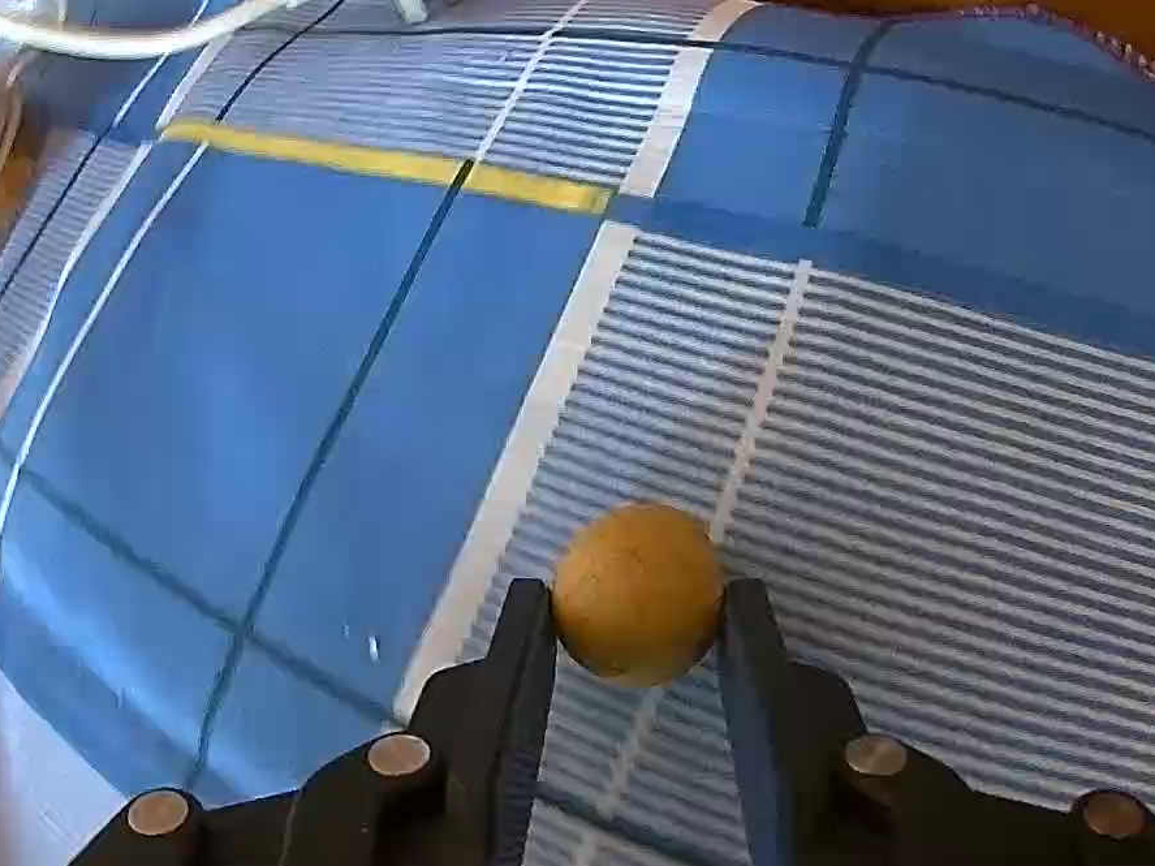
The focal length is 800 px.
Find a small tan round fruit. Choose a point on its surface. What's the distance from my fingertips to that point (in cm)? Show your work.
Where the fingertips would meet: at (641, 609), depth ≈ 12.9 cm
Small tan round fruit: at (640, 587), depth ≈ 11.0 cm
Ahead = object depth - fingertip depth = 11.0 - 12.9 = -1.9 cm
Right of the fingertips ≈ 0.0 cm
Down from the fingertips ≈ -0.9 cm
Total distance = √(ahead² + right² + down²) = √((-1.9)² + 0.0² + (-0.9)²) = 2.1 cm
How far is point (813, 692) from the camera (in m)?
0.091
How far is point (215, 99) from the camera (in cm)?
21.5
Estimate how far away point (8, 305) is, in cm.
20.9
